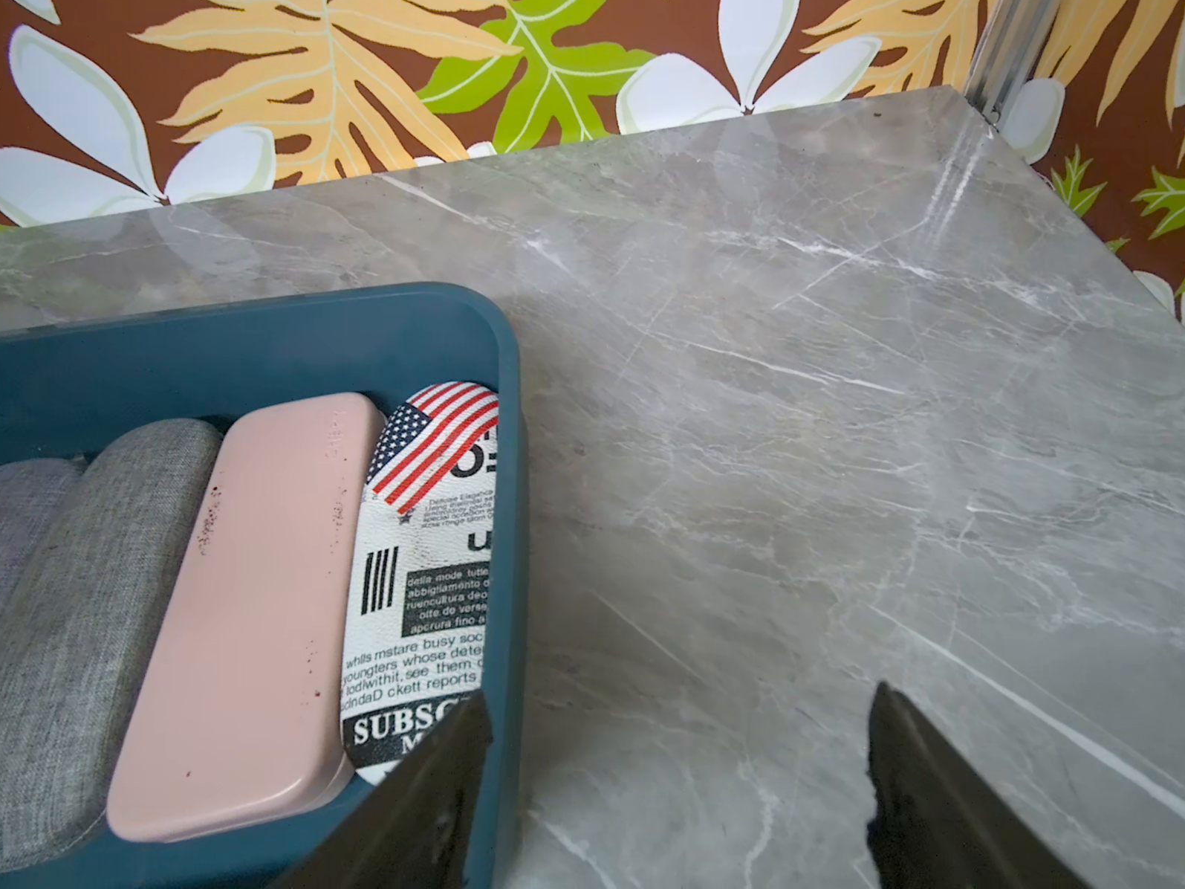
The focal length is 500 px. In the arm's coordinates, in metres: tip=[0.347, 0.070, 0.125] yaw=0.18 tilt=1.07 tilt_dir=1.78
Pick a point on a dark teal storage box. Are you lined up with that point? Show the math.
Dark teal storage box: pixel (156, 370)
Where the gripper would land if it went straight down: (685, 770)
Offset right in the picture ≈ -0.247 m
Offset up in the picture ≈ 0.146 m
Picture right, in the arm's axes = (cos(yaw), sin(yaw)) = (cos(0.18), sin(0.18)) = (0.984, 0.179)
Picture up, in the arm's axes = (-sin(yaw), cos(yaw)) = (-0.179, 0.984)
Move = offset right * picture right + offset up * picture up = -0.247 * (0.984, 0.179) + 0.146 * (-0.179, 0.984) = (-0.269, 0.099) m
Target = tip + move = (0.347, 0.070) + (-0.269, 0.099) = (0.078, 0.169) m
Length of the move = sqrt((-0.269)^2 + 0.099^2) = 0.287 m
Lined up (within 0.02 m)? 0.287 >= 0.02, so no
